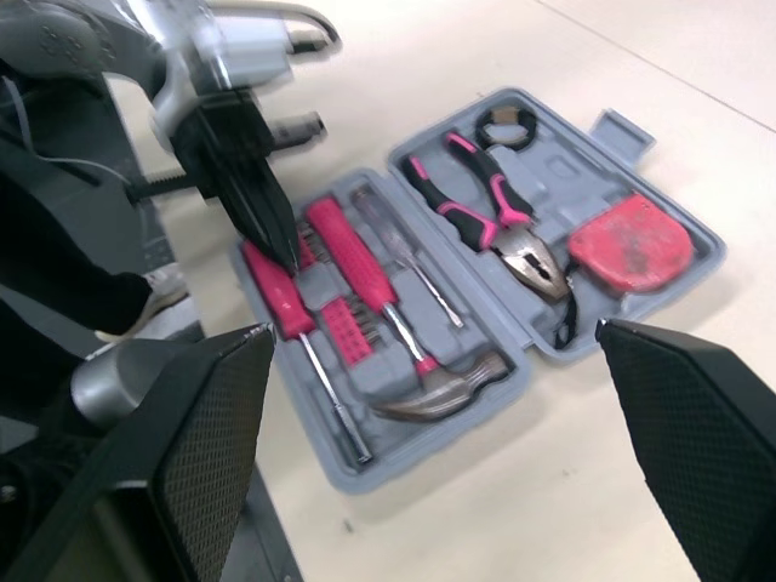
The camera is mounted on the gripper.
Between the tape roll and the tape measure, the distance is 13 centimeters.
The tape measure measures 6 centimeters across.
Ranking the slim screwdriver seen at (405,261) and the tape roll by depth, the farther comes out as the tape roll.
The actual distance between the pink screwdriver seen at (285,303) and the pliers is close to 15 centimeters.
